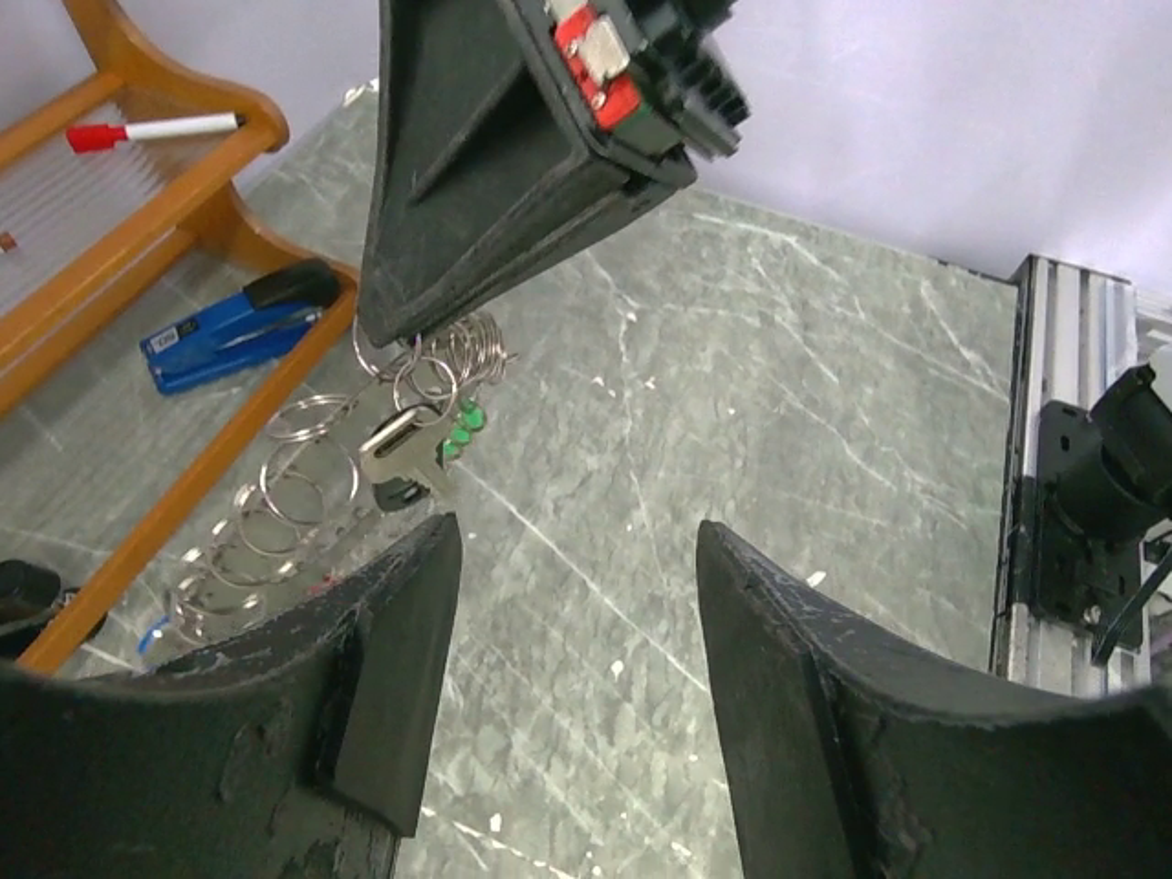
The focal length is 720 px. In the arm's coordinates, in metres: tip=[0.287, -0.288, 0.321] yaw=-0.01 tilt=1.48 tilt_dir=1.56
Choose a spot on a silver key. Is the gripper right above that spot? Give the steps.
Silver key: pixel (400, 453)
Going straight down, the gripper lands at: (566, 791)
Offset right in the picture ≈ -0.049 m
Offset up in the picture ≈ 0.036 m
Picture right, in the arm's axes = (cos(yaw), sin(yaw)) = (cos(-0.01), sin(-0.01)) = (1.000, -0.010)
Picture up, in the arm's axes = (-sin(yaw), cos(yaw)) = (0.010, 1.000)
Move = offset right * picture right + offset up * picture up = -0.049 * (1.000, -0.010) + 0.036 * (0.010, 1.000) = (-0.049, 0.036) m
New position = tip + move = (0.287, -0.288) + (-0.049, 0.036) = (0.238, -0.252) m
Length of the move = sqrt((-0.049)^2 + 0.036^2) = 0.061 m
Lined up (within 0.02 m)? 0.061 >= 0.02, so no
